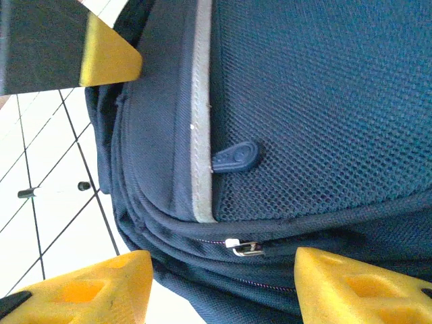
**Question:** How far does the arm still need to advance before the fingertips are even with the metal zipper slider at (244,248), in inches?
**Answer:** Around 0.8 inches forward.

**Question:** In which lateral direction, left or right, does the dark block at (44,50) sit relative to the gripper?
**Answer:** Left, I think.

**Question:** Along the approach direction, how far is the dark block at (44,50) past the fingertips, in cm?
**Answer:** Close to 6.2 centimetres.

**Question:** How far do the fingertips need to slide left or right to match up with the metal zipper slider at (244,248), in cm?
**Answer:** Around 1.1 centimetres right.

